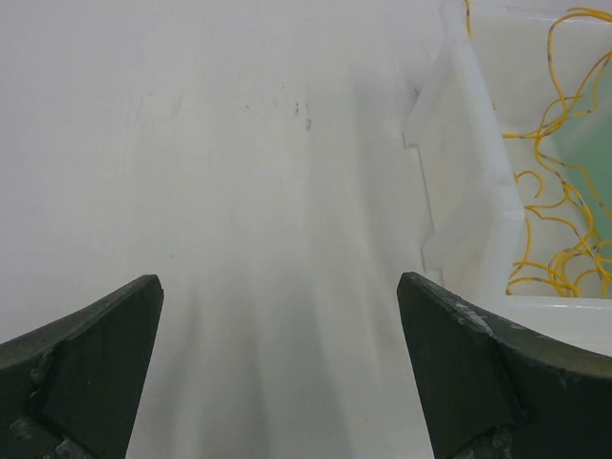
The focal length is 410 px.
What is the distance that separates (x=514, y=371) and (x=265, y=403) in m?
0.13

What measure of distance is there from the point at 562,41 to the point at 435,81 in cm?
7.7

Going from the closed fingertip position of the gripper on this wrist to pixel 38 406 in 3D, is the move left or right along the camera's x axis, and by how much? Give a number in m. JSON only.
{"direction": "left", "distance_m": 0.039}

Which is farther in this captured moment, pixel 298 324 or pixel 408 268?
pixel 408 268

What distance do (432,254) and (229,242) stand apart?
0.365 feet

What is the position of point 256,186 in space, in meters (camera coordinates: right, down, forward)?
(-0.030, -0.025, 0.247)

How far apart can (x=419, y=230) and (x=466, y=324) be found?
0.15 m

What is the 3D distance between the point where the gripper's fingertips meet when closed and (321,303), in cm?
7.0

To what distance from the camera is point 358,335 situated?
8.18 inches

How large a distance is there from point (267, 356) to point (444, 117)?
155 millimetres

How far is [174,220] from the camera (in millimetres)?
229

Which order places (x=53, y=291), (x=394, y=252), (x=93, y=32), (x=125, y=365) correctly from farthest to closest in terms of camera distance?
(x=93, y=32) > (x=394, y=252) > (x=53, y=291) > (x=125, y=365)

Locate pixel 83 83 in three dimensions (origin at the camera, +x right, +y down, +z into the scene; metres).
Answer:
(-0.153, -0.100, 0.276)

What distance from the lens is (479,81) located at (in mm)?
199

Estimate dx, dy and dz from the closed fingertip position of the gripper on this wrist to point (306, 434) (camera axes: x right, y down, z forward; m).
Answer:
(0.009, 0.072, 0.033)

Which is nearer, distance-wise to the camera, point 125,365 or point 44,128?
point 125,365

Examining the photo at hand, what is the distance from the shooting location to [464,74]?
0.659 feet

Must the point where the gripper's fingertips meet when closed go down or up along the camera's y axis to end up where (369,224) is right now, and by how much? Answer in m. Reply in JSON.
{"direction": "up", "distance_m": 0.022}

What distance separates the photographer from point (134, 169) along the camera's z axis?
0.24 meters

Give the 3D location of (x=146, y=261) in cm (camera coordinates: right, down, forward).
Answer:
(-8.4, 1.7, 21.4)

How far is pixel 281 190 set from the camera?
0.25m

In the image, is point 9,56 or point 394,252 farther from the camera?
point 9,56

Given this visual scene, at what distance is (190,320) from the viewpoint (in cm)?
20.1

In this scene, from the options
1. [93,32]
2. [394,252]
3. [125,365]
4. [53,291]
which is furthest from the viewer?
[93,32]

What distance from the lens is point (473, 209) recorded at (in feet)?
0.59

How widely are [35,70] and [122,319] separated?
0.841 feet

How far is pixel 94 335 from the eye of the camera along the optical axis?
9.3cm
